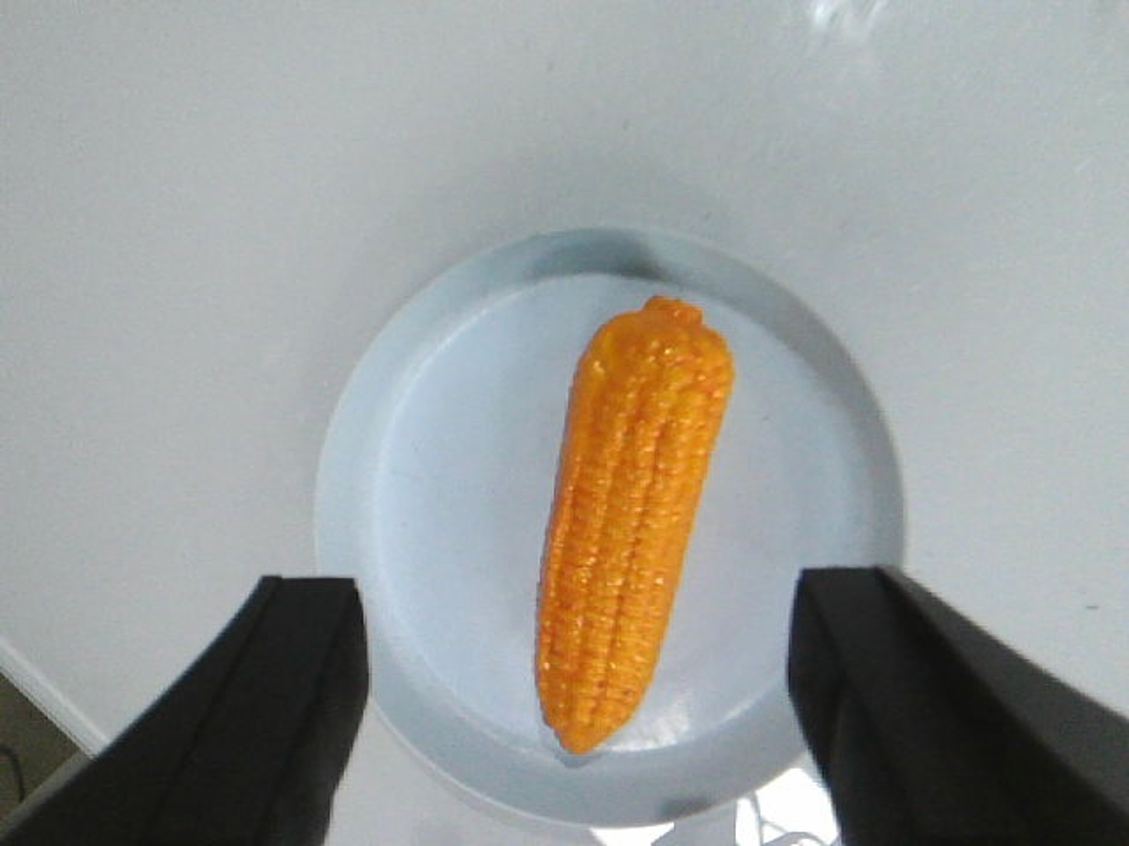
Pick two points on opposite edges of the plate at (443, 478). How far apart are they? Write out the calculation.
True size ≈ 19.1 cm
Opposite edges: (464, 788), (732, 258)
Apparent size = sqrt((732 - 464)^2 + (788 - 258)^2) = 594 px
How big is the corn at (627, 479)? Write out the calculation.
True size ≈ 13.4 cm
Opposite edges: (559, 738), (675, 298)
Apparent size = sqrt((675 - 559)^2 + (738 - 298)^2) = 455 px
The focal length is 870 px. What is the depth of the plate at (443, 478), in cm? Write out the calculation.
Depth = focal length * true size / apparent size = 870 * 19.1 / 594 = 28.0 cm
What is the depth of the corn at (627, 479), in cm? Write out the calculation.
Depth = focal length * true size / apparent size = 870 * 13.4 / 455 = 25.6 cm
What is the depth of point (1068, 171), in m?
0.265
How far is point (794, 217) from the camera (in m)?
0.279
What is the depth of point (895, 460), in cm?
27.3
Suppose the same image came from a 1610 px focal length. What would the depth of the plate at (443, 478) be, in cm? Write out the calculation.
Depth = focal length * true size / apparent size = 1610 * 19.1 / 594 = 51.8 cm
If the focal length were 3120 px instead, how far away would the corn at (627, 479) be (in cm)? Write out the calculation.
Depth = focal length * true size / apparent size = 3120 * 13.4 / 455 = 91.9 cm
